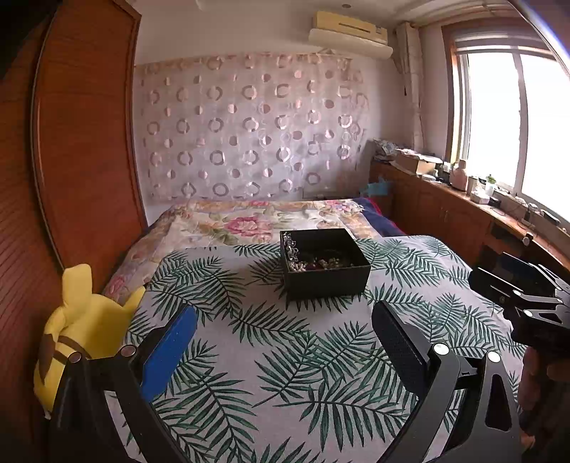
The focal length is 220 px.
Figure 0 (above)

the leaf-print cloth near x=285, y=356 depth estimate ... 24.4 cm
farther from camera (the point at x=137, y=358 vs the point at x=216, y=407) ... the point at x=216, y=407
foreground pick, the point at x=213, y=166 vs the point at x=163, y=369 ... the point at x=163, y=369
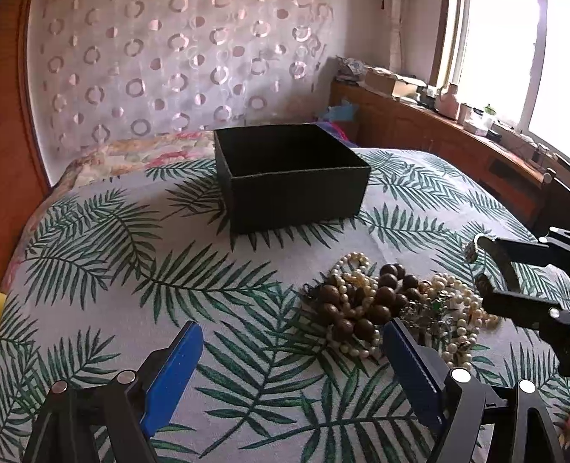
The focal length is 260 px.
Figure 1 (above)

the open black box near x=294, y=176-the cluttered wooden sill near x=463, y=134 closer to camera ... the open black box
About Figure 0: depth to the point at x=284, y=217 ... 132.3 cm
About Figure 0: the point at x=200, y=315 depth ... 29.8 cm
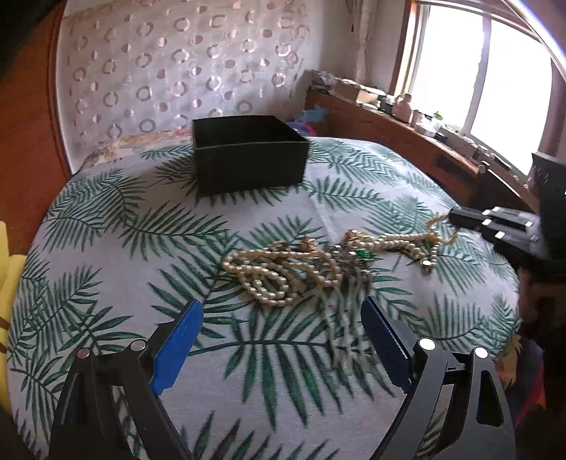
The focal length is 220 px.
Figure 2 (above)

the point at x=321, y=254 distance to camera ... 16.6 cm
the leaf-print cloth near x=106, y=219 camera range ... 18.2 cm
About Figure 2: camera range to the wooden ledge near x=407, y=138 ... 115.0 cm
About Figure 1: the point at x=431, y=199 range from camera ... 31.0 cm
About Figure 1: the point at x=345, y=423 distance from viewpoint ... 11.2 cm
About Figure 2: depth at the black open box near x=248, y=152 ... 20.7 cm
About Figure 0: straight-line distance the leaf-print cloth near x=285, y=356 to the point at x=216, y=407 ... 10.7 cm
